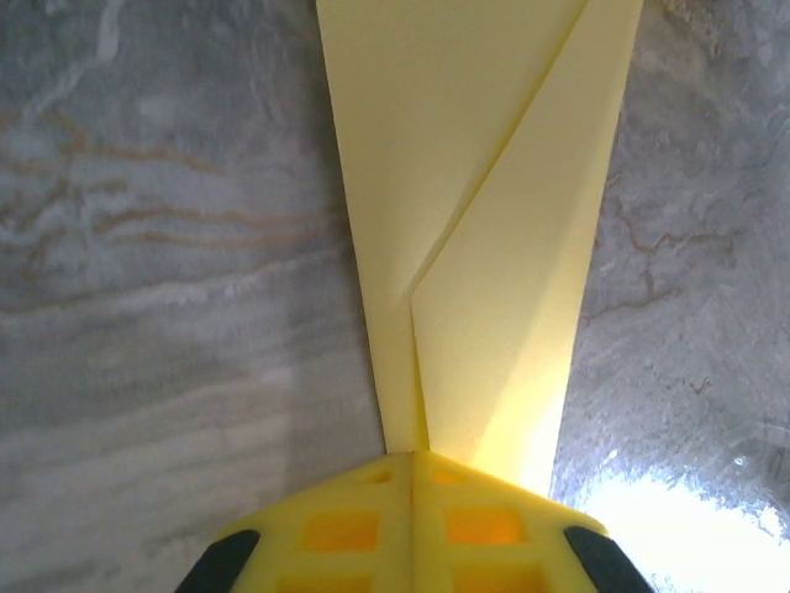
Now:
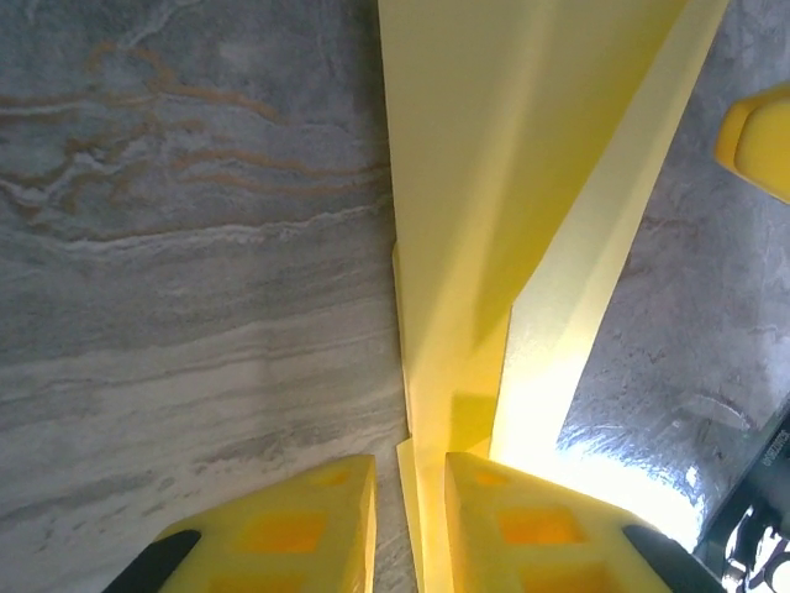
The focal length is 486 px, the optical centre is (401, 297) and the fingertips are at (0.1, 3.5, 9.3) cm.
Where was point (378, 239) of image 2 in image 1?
[344, 286]
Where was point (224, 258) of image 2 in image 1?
[160, 321]
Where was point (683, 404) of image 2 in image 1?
[744, 437]
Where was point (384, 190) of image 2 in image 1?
[344, 234]
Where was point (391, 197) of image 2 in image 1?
[350, 235]
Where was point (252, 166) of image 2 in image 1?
[185, 221]
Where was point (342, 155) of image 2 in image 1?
[290, 200]
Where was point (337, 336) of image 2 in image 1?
[305, 395]
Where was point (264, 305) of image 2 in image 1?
[213, 368]
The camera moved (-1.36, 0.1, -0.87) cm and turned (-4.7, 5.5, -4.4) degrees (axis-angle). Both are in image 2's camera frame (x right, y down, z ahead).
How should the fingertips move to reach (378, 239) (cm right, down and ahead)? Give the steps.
In image 1: (344, 286)
Lens distortion: small
Without the rotation = (344, 286) rotated by (4.7, -5.5, 4.4) degrees = (298, 239)
Shift in x = 298 - 378 = -80 px
Pixels from centre = 298 - 401 = -103 px
Depth = (focal length * move right - pixels from centre * move ahead) / shift = (486 * (-1.36) - (-103) * (-0.87)) / (-80) = (-660.96 - 89.61) / (-80) = -750.57 / (-80) = 9.4 cm
Right of the camera = (x - centre x) * depth / focal length = (378 - 401) * 9.4 / 486 = -0.4 cm
Down from the camera = (y - centre y) * depth / focal length = (239 - 297) * 9.4 / 486 = -1.1 cm
From the fingertips = (right, down, depth) - fingertips = (-0.4, -1.1, 9.4) - (0.1, 3.5, 9.3) = (-0.5, -4.6, 0.1) cm
Between the fingers? no
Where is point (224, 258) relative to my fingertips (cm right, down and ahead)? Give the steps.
In image 1: (160, 321)
Lens distortion: small
Without the rotation = (160, 321) rotated by (4.7, -5.5, 4.4) degrees = (99, 260)
Shift in x = 99 - 224 = -125 px
Pixels from centre = 99 - 401 = -302 px
Depth = (focal length * move right - pixels from centre * move ahead) / shift = (486 * (-1.36) - (-302) * (-0.87)) / (-125) = (-660.96 - 262.74) / (-125) = -923.7 / (-125) = 7.4 cm
Right of the camera = (x - centre x) * depth / focal length = (224 - 401) * 7.4 / 486 = -2.7 cm
Down from the camera = (y - centre y) * depth / focal length = (258 - 297) * 7.4 / 486 = -0.6 cm
From the fingertips = (right, down, depth) - fingertips = (-2.7, -0.6, 7.4) - (0.1, 3.5, 9.3) = (-2.8, -4.1, -1.9) cm
Between the fingers? no
